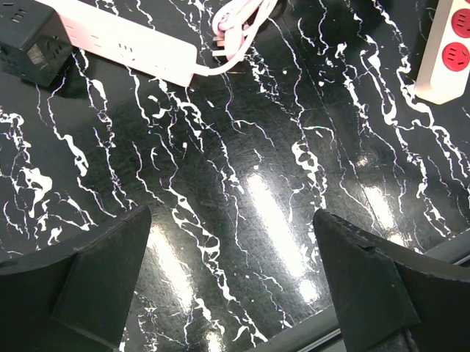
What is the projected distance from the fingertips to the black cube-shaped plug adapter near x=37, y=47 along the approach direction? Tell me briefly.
19.6 cm along the approach axis.

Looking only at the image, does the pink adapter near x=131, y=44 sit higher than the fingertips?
Yes.

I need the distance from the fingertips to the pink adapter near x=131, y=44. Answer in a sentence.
That's about 25.0 cm.

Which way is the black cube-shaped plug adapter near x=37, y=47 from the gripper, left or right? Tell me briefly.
My answer: left.

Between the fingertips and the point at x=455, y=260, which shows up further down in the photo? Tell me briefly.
In the photo, the point at x=455, y=260 appears further down.

